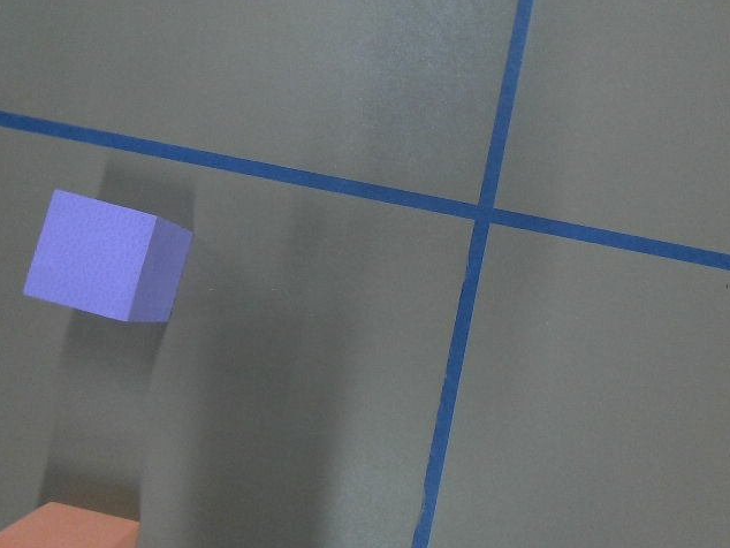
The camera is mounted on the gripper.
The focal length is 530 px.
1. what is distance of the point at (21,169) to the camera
Depth: 35.3 cm.
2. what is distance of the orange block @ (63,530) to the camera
Depth: 31.0 cm.
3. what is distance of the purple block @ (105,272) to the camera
Depth: 28.8 cm.
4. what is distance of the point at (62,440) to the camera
Depth: 34.2 cm.
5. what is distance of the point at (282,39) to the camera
Depth: 35.7 cm.
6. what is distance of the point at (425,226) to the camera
Depth: 34.8 cm.
